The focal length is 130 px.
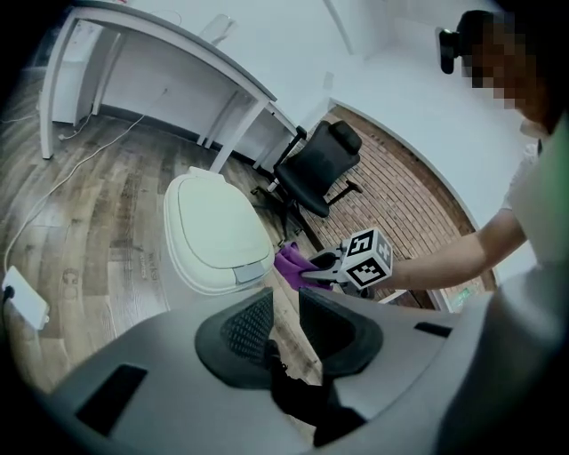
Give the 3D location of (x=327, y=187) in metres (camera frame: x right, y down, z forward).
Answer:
(0.411, -0.330, 1.229)

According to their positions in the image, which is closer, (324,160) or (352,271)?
(352,271)

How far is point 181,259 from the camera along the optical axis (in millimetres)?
166

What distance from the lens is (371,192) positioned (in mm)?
1181

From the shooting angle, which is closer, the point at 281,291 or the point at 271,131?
the point at 281,291

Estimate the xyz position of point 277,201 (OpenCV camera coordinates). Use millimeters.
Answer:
(-63, -207, 1289)

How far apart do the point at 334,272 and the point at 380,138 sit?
1597mm

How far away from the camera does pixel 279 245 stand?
3.371 feet

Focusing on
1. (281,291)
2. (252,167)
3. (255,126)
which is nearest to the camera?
(281,291)

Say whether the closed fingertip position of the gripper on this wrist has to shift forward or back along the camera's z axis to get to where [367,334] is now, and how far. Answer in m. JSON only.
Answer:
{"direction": "back", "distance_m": 0.066}

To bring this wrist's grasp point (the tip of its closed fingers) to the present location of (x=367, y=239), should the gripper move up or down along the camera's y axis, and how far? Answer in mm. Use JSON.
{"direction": "up", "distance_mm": 24}

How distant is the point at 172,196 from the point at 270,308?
0.254m

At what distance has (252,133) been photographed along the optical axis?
4.710 ft

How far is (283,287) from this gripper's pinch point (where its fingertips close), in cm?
75.7

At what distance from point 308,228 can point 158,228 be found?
1362mm

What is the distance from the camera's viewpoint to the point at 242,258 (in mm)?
229

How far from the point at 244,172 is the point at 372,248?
1585 mm

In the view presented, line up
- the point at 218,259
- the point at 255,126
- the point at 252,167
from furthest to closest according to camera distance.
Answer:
1. the point at 252,167
2. the point at 255,126
3. the point at 218,259

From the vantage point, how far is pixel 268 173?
190.1cm

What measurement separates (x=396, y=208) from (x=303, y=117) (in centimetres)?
148.3

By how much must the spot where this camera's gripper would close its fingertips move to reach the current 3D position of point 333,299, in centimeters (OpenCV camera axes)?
(2.7, 0.0, -2.6)

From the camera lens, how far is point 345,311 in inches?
2.57

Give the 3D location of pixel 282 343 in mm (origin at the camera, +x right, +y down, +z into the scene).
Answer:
(-10, 583, 521)

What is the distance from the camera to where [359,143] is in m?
1.034

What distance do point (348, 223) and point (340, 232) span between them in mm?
117

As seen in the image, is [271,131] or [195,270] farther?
[271,131]

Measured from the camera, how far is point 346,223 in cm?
131.4
